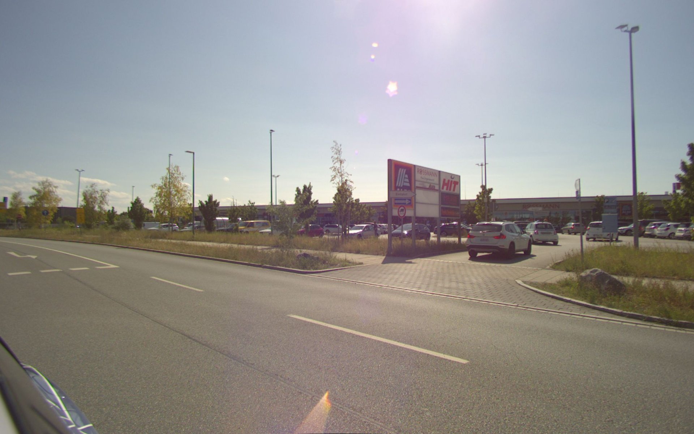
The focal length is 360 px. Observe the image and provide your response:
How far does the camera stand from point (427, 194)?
67.7ft

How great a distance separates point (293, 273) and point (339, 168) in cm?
1154

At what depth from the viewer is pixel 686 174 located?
15235 mm

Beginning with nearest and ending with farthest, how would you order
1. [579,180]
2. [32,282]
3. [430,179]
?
[32,282] < [579,180] < [430,179]

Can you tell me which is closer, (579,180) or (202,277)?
(202,277)

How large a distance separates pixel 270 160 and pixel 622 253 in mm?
29755

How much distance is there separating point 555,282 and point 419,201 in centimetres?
1088

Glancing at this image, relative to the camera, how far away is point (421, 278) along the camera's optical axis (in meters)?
10.4

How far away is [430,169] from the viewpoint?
20.9 metres

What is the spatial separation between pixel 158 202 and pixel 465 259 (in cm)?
3074

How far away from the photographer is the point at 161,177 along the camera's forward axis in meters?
35.2

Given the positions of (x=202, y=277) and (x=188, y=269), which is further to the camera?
(x=188, y=269)

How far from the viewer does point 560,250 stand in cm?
1944

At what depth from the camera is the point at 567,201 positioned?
65.9m

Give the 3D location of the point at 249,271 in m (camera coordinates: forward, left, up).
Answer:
(11.76, 2.99, -1.78)

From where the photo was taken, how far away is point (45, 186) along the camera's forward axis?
179ft

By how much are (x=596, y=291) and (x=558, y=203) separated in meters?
71.2

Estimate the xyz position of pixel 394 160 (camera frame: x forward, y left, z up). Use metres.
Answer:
(18.18, -2.67, 2.73)

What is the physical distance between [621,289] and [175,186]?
121 ft

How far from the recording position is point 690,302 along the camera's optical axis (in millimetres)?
6980

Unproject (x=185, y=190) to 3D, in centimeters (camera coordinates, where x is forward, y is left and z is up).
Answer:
(3616, 1561, 246)

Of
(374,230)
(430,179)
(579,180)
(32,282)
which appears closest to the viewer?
(32,282)

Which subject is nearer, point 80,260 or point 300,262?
point 300,262
